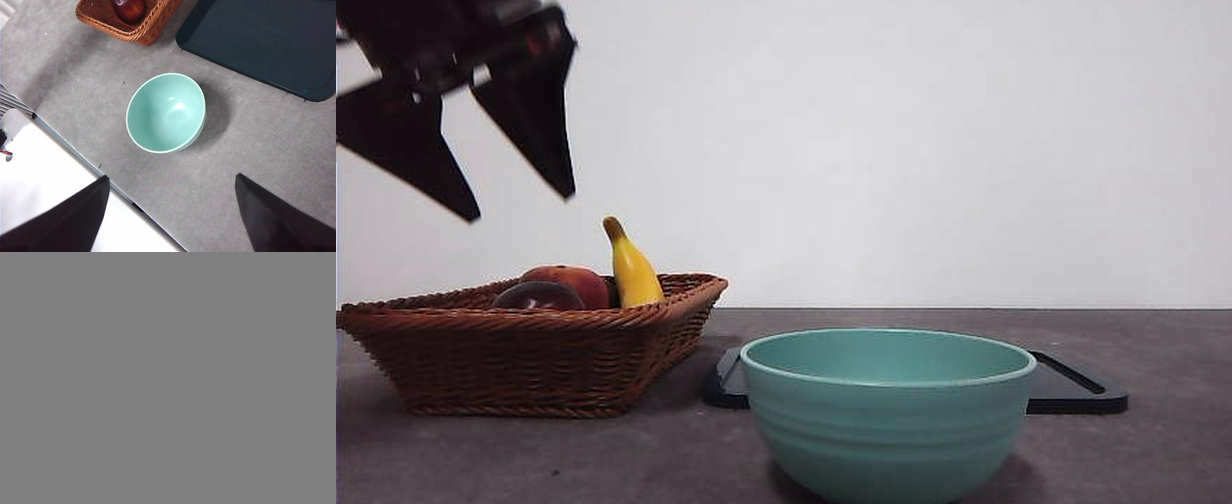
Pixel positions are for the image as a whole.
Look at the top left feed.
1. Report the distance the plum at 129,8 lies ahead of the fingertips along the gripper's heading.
39.0 centimetres in the pointing direction.
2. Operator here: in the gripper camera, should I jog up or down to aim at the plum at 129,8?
Should be up.
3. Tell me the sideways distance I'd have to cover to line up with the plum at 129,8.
Around 7.9 centimetres to the left.
